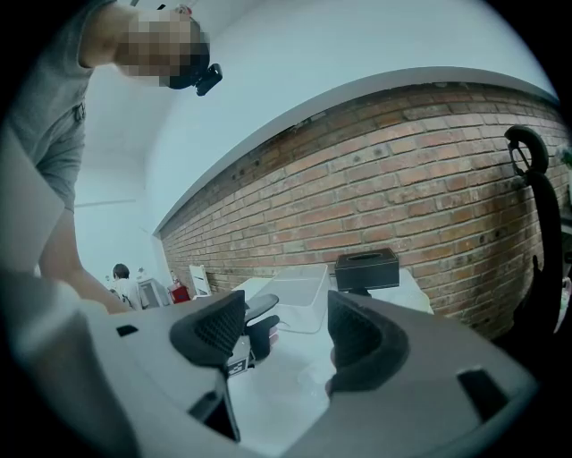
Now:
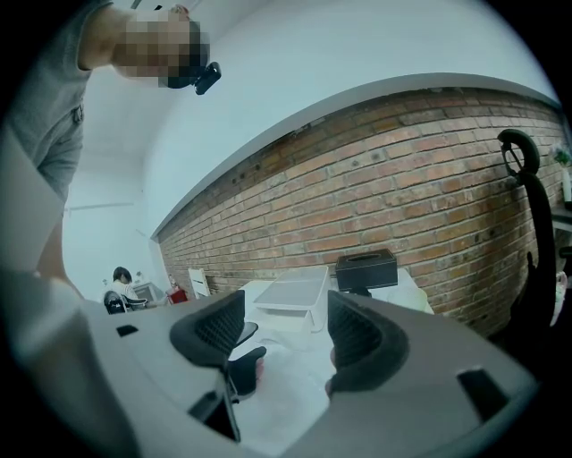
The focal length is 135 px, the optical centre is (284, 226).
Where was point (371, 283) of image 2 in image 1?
[371, 283]
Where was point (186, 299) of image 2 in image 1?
[187, 295]
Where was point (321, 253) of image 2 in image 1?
[320, 251]
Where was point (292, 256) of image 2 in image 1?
[291, 254]
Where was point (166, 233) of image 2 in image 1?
[168, 230]
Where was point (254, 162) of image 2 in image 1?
[253, 158]
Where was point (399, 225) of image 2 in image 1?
[402, 224]
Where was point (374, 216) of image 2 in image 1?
[376, 213]
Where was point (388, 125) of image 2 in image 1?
[391, 120]
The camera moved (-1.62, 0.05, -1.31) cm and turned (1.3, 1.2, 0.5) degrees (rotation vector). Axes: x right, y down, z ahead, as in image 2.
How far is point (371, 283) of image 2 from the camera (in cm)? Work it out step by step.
Same point in image 1: (371, 283)
Lens distortion: too large to triangulate
Estimated depth ≈ 37.4 cm
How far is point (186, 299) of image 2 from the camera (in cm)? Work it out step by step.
Same point in image 1: (187, 295)
Lens distortion: too large to triangulate
Estimated depth ≈ 148.9 cm
